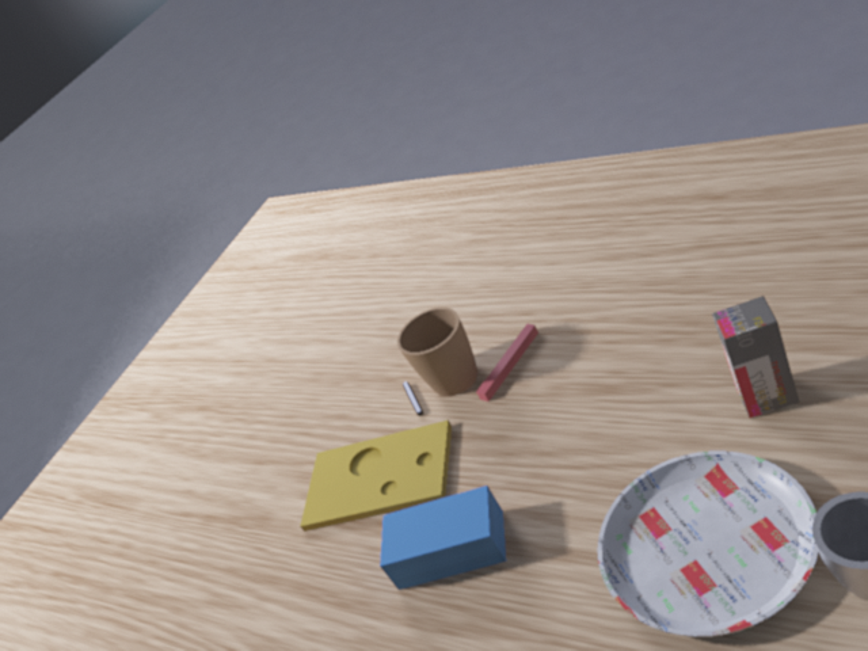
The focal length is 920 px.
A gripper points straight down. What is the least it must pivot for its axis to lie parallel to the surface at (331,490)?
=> 90°
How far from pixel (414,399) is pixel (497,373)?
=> 0.09 m
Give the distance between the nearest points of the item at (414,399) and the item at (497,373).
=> 0.06 m
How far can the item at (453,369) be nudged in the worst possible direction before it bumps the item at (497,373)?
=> 0.02 m
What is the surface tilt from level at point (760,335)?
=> 89°
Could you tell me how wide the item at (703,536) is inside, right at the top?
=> 0.15 m
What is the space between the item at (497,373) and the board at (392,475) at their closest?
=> 0.04 m
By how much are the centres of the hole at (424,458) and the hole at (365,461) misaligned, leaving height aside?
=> 0.07 m
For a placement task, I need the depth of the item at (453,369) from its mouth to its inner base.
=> 0.07 m
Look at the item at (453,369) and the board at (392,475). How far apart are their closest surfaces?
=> 0.04 m
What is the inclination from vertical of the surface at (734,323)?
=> 90°
